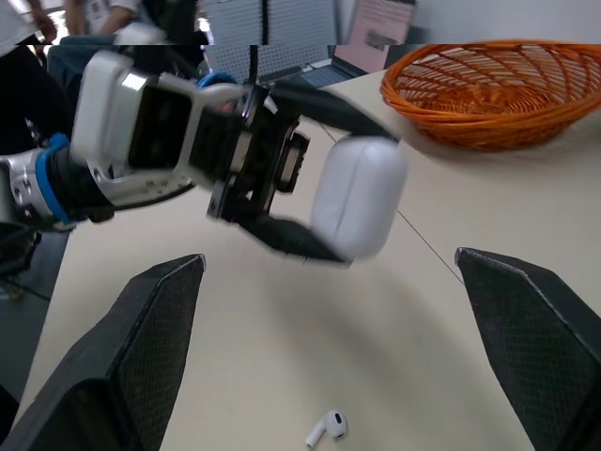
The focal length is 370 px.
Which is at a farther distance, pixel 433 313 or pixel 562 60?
pixel 562 60

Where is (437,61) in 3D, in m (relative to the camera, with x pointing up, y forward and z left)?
(0.256, 0.563, -0.207)

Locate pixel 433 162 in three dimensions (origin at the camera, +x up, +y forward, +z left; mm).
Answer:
(81, 455, -162)

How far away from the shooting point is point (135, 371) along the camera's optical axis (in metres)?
0.06

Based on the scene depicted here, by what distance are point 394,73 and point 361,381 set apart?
42.5 centimetres

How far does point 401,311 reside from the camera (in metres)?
0.31

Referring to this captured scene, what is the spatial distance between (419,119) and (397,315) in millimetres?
238

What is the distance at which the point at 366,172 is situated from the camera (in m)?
0.14

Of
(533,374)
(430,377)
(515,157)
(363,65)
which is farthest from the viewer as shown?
(363,65)

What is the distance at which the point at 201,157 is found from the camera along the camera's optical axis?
0.613 ft

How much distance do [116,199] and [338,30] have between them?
3.498 ft

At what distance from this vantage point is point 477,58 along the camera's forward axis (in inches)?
21.89

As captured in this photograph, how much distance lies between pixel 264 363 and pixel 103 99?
0.22m

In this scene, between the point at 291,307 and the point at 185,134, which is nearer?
the point at 185,134

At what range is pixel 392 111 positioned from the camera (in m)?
0.56

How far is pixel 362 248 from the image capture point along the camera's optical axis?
0.474 feet

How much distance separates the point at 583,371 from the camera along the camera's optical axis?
0.06 m

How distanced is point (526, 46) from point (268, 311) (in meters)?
0.52

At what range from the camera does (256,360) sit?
0.968 ft

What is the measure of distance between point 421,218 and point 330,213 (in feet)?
0.85

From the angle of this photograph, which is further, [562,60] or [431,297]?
[562,60]

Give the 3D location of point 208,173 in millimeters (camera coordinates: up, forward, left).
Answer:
(28, 191, 49)

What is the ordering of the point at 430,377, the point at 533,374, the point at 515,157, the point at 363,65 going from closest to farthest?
the point at 533,374 < the point at 430,377 < the point at 515,157 < the point at 363,65
